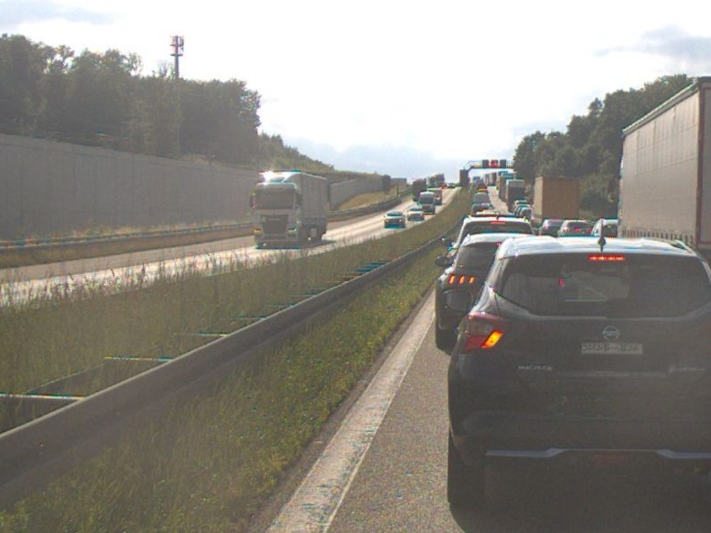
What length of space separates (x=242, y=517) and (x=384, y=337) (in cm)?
1126

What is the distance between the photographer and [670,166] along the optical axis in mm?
28839

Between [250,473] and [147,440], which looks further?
[250,473]

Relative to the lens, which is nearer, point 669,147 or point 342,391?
point 342,391

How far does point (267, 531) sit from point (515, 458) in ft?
4.31

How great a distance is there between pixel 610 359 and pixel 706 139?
17804 millimetres

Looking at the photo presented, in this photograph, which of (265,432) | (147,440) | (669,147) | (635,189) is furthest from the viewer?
(635,189)

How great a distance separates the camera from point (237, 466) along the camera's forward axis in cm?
865

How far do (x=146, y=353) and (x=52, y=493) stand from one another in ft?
9.49

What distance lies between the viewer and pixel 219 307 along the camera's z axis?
12.6 m

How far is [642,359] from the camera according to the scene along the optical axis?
7.34 m

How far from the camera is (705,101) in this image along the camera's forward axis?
24.5 m

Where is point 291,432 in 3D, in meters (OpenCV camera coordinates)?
(-0.45, 1.13, 10.47)

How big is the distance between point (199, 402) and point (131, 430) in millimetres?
2135

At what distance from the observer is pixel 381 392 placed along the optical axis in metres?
13.6

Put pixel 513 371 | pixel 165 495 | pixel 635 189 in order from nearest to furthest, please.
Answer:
pixel 165 495, pixel 513 371, pixel 635 189

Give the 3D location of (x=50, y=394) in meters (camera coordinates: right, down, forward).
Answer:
(-1.58, 0.63, 7.85)

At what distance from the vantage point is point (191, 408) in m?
9.21

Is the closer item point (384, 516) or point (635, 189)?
point (384, 516)

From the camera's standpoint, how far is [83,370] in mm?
8353

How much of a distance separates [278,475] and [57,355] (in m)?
1.49

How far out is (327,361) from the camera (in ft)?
46.3

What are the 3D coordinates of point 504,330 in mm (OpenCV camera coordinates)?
(776, 316, 7508)
